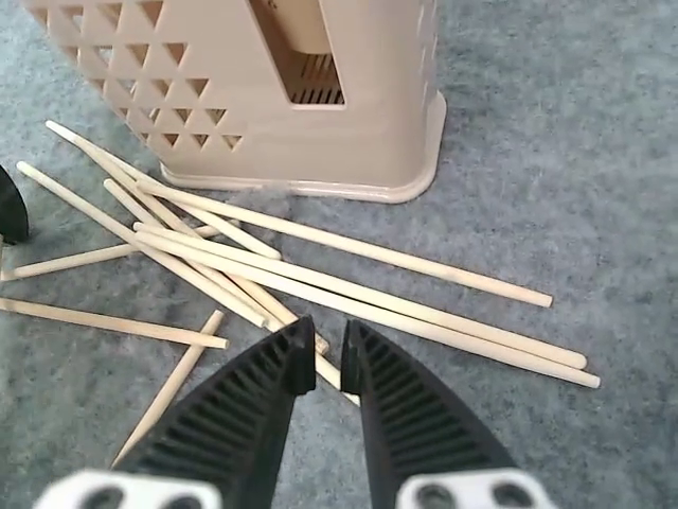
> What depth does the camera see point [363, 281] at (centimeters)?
~19.8 cm
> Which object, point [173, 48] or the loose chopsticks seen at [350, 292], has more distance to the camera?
the loose chopsticks seen at [350, 292]
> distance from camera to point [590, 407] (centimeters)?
~16.0 cm
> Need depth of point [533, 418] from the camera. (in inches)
~6.4 in
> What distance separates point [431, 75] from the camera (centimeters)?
~19.8 cm
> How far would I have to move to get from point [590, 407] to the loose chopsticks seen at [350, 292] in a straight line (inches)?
~3.7 in
